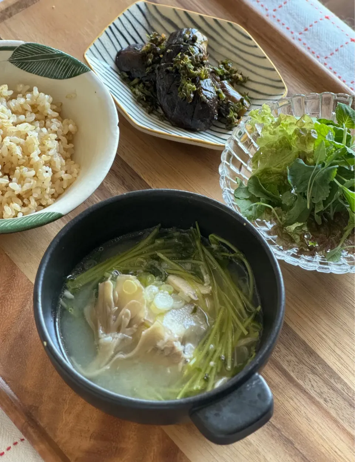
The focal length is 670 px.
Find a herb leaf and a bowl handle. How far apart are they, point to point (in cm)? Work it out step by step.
Herb leaf: at (322, 183), depth ≈ 43.4 cm
Bowl handle: at (236, 412), depth ≈ 32.9 cm
Gap in the image plane ≈ 13.6 cm
Depth gap = 43.4 − 32.9 = 10.5 cm
Distance = √(gap in the image plane² + depth gap²) = √(13.6² + 10.5²) = 17.2 cm
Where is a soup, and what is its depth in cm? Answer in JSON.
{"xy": [160, 314], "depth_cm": 40.2}
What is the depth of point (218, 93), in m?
0.541
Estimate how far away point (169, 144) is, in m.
0.526
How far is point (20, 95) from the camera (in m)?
0.489
